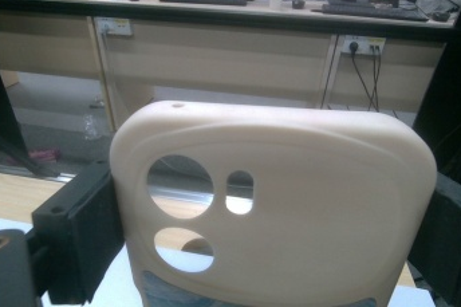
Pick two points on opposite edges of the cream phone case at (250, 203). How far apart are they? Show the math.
True span ≈ 8.1 cm
Edge pixels: (118, 203), (428, 203)
Span in pixels = 428 - 118 = 310 px
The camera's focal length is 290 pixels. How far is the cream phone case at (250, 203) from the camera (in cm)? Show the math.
Distance from the camera = focal length × true span / span in pixels = 290 × 8.1 / 310 = 7.6 cm
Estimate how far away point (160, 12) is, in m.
1.07
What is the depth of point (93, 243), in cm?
7.2
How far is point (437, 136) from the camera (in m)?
1.10
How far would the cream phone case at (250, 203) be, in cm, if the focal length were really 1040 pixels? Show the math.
Distance from the camera = focal length × true span / span in pixels = 1040 × 8.1 / 310 = 27.2 cm
